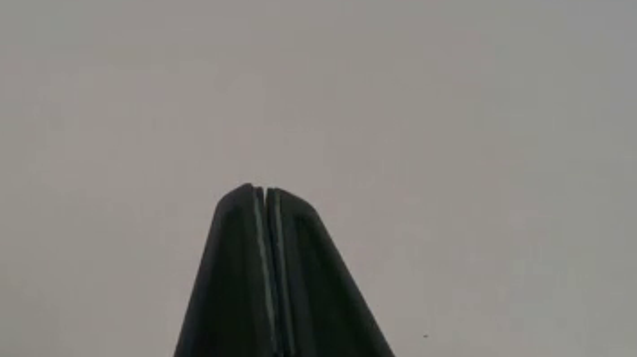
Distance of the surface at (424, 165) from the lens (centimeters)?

approx. 37.6 centimeters

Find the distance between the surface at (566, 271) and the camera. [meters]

approx. 0.332 meters

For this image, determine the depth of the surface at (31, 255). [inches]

approx. 11.8 inches

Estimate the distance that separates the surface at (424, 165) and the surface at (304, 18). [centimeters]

approx. 17.1 centimeters

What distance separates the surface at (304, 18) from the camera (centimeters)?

approx. 47.5 centimeters

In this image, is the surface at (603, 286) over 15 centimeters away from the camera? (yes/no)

yes

